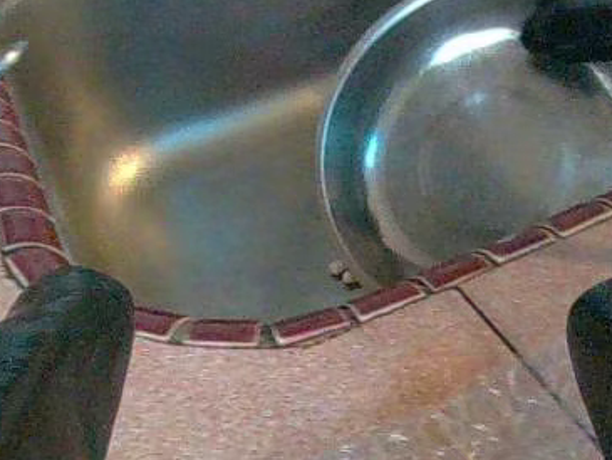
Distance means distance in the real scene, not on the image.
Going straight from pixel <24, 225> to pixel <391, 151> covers 191 mm.
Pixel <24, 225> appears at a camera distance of 206 mm.
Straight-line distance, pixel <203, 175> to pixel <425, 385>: 338 mm.
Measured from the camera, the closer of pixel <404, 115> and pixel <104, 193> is pixel <404, 115>.
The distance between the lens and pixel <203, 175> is 463 mm.
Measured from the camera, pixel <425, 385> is 147 mm away.
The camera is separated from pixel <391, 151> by 342 mm.
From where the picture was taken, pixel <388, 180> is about 340 mm away.
